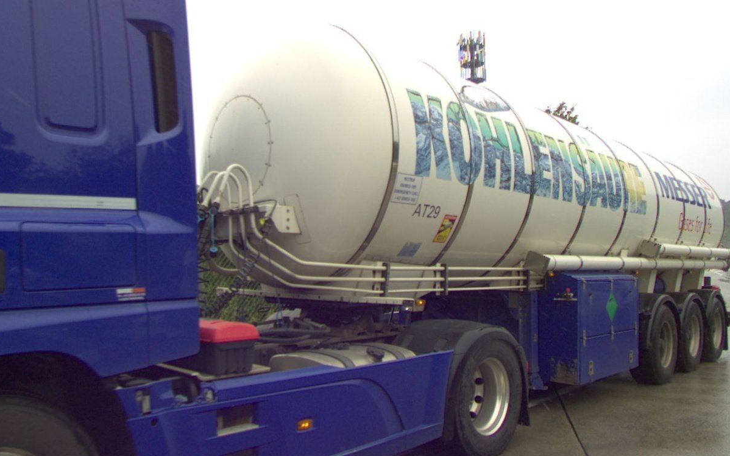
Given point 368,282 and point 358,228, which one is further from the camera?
point 368,282

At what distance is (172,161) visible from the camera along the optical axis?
285 cm

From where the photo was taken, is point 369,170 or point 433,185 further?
point 433,185

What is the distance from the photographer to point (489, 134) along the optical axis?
17.5ft

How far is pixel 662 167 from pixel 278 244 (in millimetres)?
6793

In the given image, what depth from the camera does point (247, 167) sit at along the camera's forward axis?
4468mm

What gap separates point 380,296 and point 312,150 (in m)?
1.13

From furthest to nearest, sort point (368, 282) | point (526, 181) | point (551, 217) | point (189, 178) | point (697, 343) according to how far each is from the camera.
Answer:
point (697, 343), point (551, 217), point (526, 181), point (368, 282), point (189, 178)

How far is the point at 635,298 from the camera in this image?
24.5 ft

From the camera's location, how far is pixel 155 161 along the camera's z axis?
279 cm

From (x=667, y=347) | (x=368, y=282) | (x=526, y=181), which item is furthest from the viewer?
(x=667, y=347)

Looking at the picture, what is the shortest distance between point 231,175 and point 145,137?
1.37m

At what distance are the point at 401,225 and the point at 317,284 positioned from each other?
2.53 ft

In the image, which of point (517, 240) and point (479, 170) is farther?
point (517, 240)

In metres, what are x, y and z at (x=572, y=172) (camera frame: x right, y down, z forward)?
(2.10, -0.54, 6.46)

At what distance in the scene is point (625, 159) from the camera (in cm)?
790

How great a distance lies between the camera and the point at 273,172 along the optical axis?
4363 millimetres

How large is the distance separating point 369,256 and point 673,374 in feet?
18.1

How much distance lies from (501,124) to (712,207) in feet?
21.9

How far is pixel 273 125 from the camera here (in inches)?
172

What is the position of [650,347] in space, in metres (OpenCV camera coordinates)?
(3.45, 1.41, 7.67)

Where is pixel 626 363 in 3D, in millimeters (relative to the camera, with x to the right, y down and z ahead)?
(3011, 1525, 7263)

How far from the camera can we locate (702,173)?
11.1m
